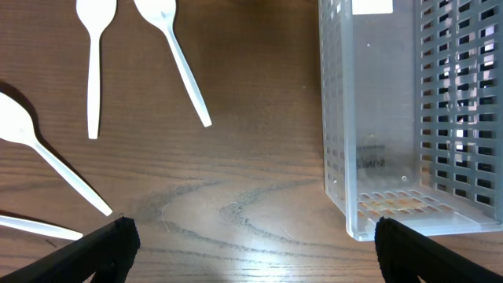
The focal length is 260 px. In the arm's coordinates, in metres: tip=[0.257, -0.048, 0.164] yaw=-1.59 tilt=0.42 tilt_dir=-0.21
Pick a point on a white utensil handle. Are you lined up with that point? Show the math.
White utensil handle: pixel (72, 178)
Where the gripper would land: (239, 166)
Offset right in the image ~ -0.173 m
Offset up in the image ~ -0.012 m
Image right, in the arm's axes = (cos(yaw), sin(yaw)) = (cos(-1.59), sin(-1.59)) = (-0.019, -1.000)
Image up, in the arm's axes = (-sin(yaw), cos(yaw)) = (1.000, -0.019)
Move = offset right * image right + offset up * image up = -0.173 * (-0.019, -1.000) + (-0.012) * (1.000, -0.019) = (-0.009, 0.173) m
Target = tip + move = (0.257, -0.048) + (-0.009, 0.173) = (0.248, 0.125) m
Distance to move = sqrt((-0.009)**2 + 0.173**2) = 0.173 m
Lined up (within 0.02 m)? 0.173 >= 0.02, so no
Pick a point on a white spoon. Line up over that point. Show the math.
White spoon: pixel (16, 124)
Where the gripper would land: (239, 166)
Offset right in the image ~ -0.221 m
Offset up in the image ~ 0.043 m
Image right, in the arm's axes = (cos(yaw), sin(yaw)) = (cos(-1.59), sin(-1.59)) = (-0.019, -1.000)
Image up, in the arm's axes = (-sin(yaw), cos(yaw)) = (1.000, -0.019)
Move = offset right * image right + offset up * image up = -0.221 * (-0.019, -1.000) + 0.043 * (1.000, -0.019) = (0.047, 0.220) m
Target = tip + move = (0.257, -0.048) + (0.047, 0.220) = (0.304, 0.172) m
Distance to move = sqrt(0.047**2 + 0.220**2) = 0.225 m
Already lined up (within 0.02 m)? 0.225 >= 0.02, so no
